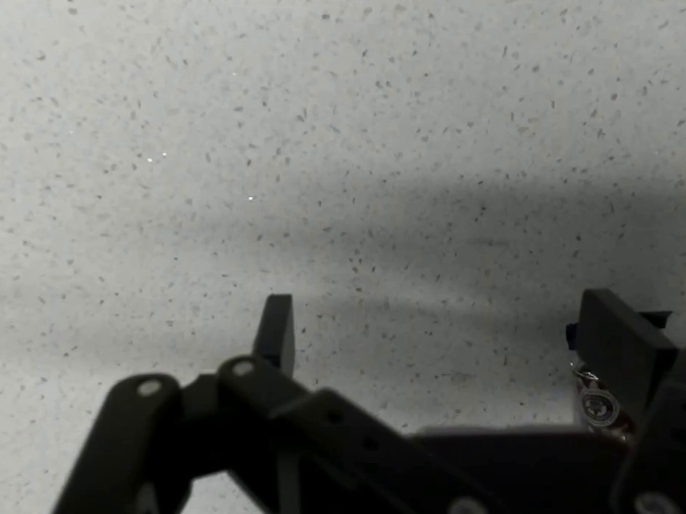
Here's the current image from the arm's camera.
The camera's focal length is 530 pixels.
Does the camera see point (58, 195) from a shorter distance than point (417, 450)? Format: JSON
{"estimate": false}
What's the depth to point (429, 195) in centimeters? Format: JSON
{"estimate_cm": 23.4}
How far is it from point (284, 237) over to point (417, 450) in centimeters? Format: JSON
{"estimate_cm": 17.0}
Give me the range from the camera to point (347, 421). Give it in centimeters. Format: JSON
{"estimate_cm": 8.9}
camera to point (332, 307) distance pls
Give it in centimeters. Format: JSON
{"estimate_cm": 25.4}
